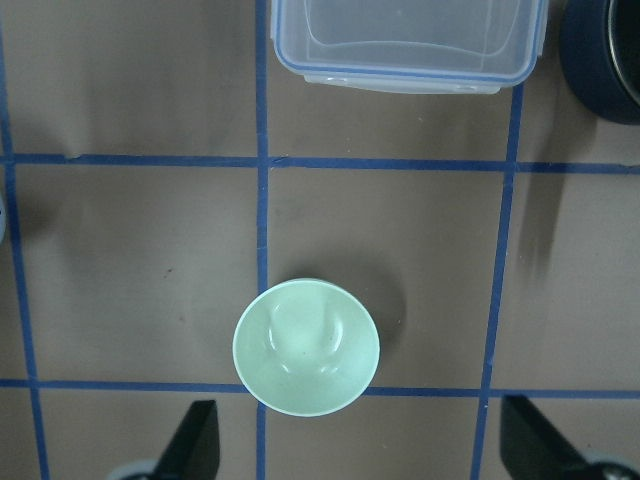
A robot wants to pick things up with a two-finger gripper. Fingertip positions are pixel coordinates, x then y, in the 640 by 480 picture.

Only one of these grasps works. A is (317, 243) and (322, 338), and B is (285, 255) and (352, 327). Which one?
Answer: A

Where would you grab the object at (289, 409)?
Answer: [[331, 344], [385, 352]]

